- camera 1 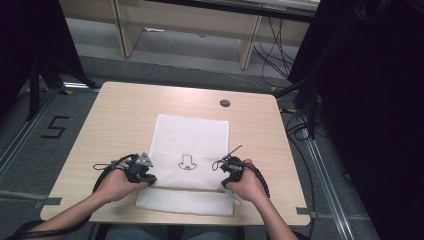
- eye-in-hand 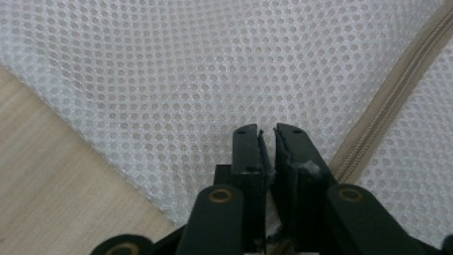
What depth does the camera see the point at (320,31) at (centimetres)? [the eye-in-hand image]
About 12 centimetres.
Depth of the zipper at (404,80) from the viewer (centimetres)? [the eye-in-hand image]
Its depth is about 12 centimetres.
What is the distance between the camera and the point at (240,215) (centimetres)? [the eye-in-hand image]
6 centimetres from the camera.
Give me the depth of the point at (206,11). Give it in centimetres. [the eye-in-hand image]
That's 13 centimetres.
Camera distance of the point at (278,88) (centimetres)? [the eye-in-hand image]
Approximately 11 centimetres.
